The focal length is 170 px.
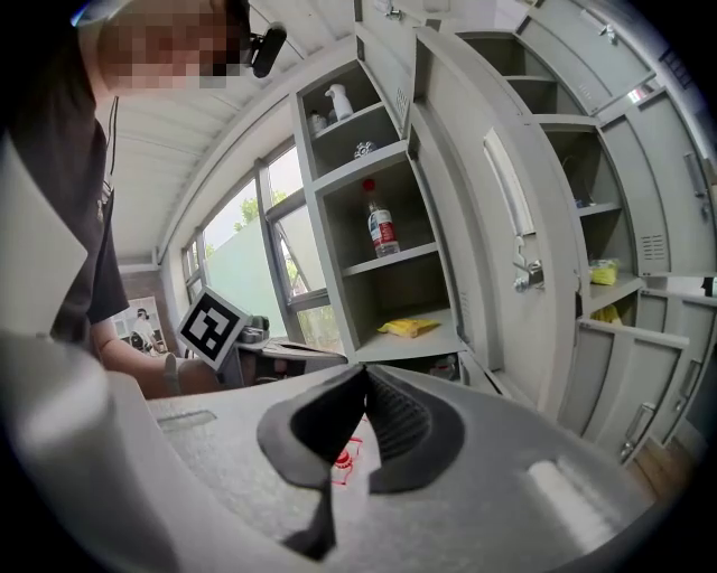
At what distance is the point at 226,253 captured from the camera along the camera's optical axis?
71.14 inches

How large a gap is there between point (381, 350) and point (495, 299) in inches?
11.04

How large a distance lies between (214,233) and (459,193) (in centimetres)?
288.4

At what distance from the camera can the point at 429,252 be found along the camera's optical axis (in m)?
0.379

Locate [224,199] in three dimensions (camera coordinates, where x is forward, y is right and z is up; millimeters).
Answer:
(1731, -1818, 1095)

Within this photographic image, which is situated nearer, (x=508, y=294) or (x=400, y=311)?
(x=508, y=294)

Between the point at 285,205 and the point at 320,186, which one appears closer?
the point at 320,186

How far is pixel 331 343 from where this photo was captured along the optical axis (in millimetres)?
1472

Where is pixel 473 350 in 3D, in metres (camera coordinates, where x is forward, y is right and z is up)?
(0.242, 0.184, -0.114)

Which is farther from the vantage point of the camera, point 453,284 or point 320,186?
point 320,186

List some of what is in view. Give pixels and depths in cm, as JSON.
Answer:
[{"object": "packet", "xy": [409, 328], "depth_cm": 40.0}]

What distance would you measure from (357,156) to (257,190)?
157.1cm

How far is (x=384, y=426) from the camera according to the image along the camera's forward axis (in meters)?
0.081

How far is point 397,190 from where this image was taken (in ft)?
1.766

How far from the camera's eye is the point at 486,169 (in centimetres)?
12.5

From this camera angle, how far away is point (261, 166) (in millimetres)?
1403

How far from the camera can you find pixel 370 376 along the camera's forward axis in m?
0.095

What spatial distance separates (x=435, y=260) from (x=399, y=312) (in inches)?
10.88
